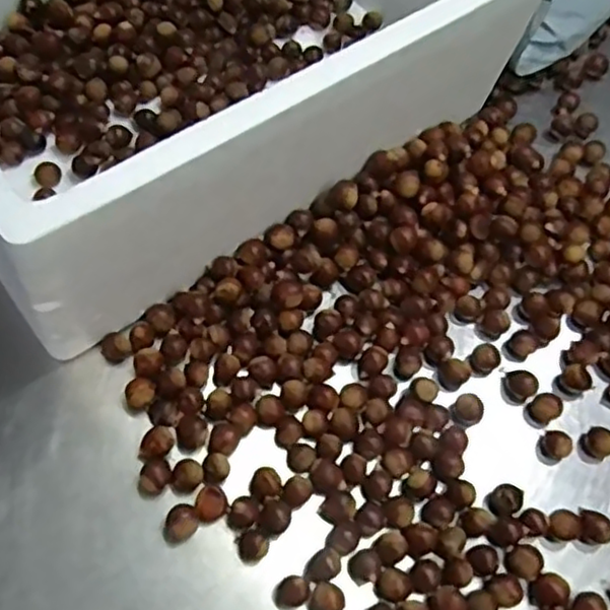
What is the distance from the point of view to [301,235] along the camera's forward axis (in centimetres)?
60.7

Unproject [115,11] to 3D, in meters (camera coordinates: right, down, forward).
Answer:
(-0.191, -0.295, 0.666)

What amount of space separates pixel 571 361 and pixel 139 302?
367mm

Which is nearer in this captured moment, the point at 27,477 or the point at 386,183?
the point at 27,477

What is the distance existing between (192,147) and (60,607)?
328 millimetres

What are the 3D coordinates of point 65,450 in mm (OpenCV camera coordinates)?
(-186, 112, 514)

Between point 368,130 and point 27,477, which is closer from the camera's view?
point 27,477

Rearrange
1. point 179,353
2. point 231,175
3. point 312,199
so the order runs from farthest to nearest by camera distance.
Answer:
point 312,199, point 179,353, point 231,175

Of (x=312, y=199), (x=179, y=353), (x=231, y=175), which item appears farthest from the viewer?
(x=312, y=199)

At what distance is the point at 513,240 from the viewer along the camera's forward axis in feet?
2.095

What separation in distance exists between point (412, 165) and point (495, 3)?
14.9 cm

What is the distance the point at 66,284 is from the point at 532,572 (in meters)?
0.389

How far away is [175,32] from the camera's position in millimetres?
656

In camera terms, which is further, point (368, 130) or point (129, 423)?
point (368, 130)

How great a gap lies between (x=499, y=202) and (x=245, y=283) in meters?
0.260

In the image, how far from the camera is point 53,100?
2.033 ft

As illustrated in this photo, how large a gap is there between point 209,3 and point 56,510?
1.661 feet

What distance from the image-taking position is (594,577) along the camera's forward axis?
21.14 inches

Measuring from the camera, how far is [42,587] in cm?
46.8

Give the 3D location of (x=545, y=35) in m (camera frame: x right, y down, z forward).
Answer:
(0.237, -0.270, 0.710)

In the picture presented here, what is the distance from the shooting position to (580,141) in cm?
73.5

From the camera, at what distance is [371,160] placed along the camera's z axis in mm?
627

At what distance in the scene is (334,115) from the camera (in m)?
0.526
